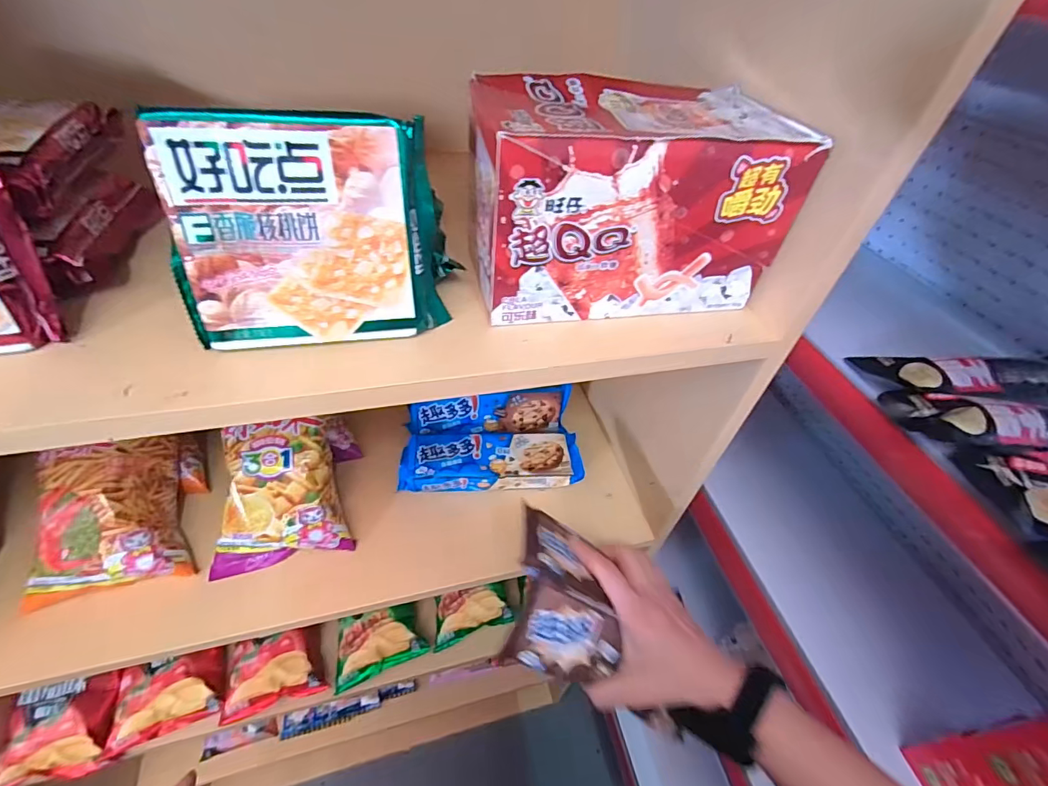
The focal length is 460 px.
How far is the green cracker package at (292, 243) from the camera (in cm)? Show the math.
Opposite edges: (168, 231), (444, 231)
Actual size ≈ 16.7 cm
Size in the image = 444 - 168 = 276 px
Distance from the camera = focal length * actual size / size in the image = 460 * 16.7 / 276 = 27.8 cm
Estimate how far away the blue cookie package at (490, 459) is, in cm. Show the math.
Opposite edges: (399, 463), (582, 461)
Actual size ≈ 23.7 cm
Size in the image = sqrt((582 - 399)^2 + (463 - 461)^2) = 183 px
Distance from the camera = focal length * actual size / size in the image = 460 * 23.7 / 183 = 59.6 cm
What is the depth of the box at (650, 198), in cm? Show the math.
Opposite edges: (470, 144), (832, 144)
Actual size ≈ 26.0 cm
Size in the image = 832 - 470 = 362 px
Distance from the camera = focal length * actual size / size in the image = 460 * 26.0 / 362 = 33.0 cm
